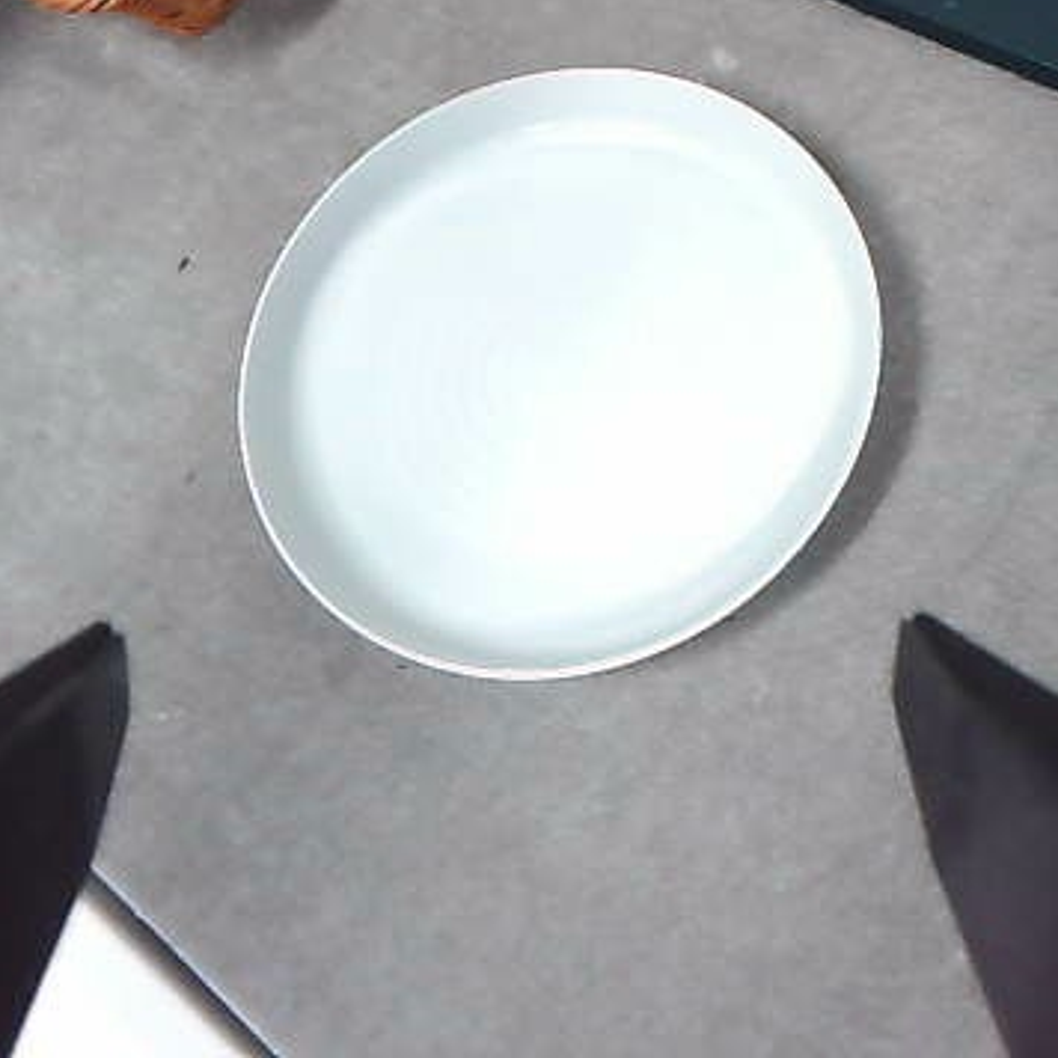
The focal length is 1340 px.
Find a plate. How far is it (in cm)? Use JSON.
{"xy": [563, 372], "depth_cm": 38.6}
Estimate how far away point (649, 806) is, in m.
0.334
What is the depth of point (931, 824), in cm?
11.4
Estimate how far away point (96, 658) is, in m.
0.114
